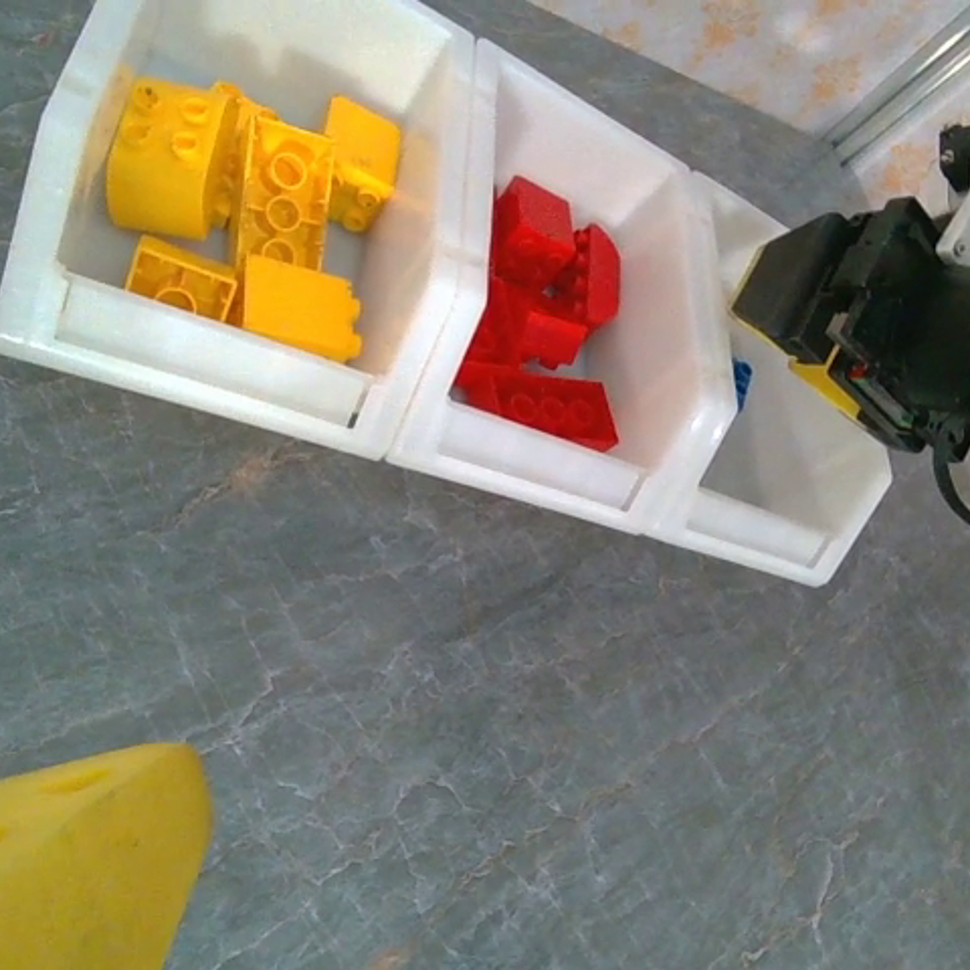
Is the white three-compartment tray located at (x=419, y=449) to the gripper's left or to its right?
left

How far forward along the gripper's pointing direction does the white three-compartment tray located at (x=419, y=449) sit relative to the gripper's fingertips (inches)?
around 7.6 inches

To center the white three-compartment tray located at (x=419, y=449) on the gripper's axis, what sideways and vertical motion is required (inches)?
2.4 inches to the left and 1.6 inches down

